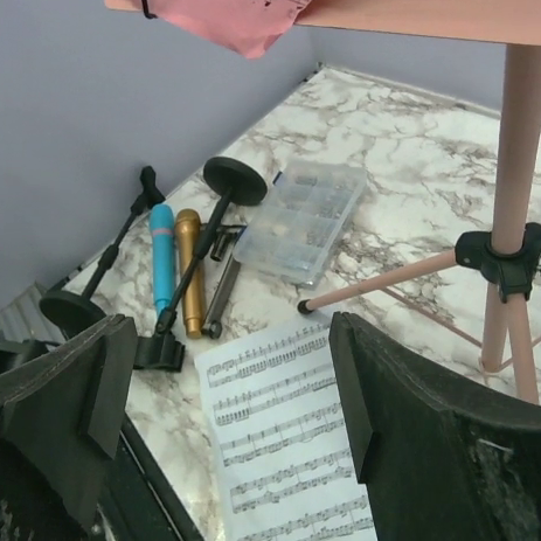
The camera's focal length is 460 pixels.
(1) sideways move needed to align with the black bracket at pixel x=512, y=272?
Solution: right: 0.181 m
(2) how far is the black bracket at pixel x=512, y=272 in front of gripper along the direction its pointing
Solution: approximately 0.109 m
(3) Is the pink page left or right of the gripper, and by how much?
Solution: right: 0.003 m
